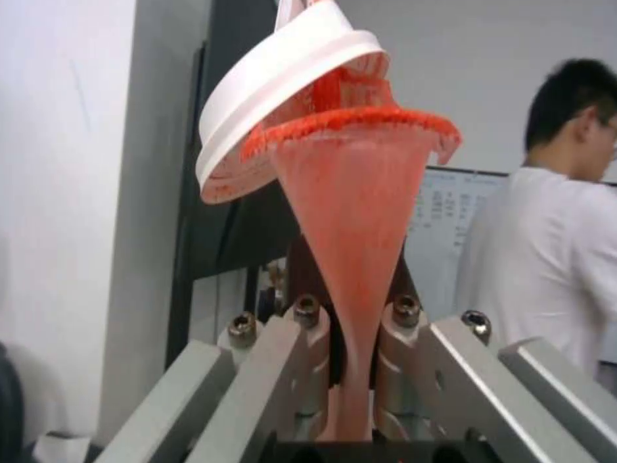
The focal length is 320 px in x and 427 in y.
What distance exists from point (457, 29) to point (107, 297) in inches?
117.47

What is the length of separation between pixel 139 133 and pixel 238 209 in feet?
0.87

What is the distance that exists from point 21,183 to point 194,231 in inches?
19.64

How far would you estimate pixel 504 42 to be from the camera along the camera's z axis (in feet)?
8.60

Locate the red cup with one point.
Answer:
(355, 219)

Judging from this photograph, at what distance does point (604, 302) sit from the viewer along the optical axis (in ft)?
1.99

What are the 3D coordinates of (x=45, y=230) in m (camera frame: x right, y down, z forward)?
(-0.618, -0.002, 0.742)

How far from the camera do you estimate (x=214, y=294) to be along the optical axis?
3.489ft

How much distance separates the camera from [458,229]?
222.6 cm

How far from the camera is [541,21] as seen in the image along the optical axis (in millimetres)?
2570

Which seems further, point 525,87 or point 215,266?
point 525,87

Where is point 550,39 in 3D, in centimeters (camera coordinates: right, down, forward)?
(199.0, -117.9, 255.6)

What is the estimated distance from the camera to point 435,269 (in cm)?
227.0

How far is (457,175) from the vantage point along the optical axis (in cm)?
222.2

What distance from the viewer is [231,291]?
119.5cm

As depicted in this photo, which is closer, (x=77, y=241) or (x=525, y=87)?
(x=77, y=241)

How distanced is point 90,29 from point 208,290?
23.53 inches

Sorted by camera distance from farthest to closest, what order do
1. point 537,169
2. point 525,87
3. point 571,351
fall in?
1. point 525,87
2. point 537,169
3. point 571,351
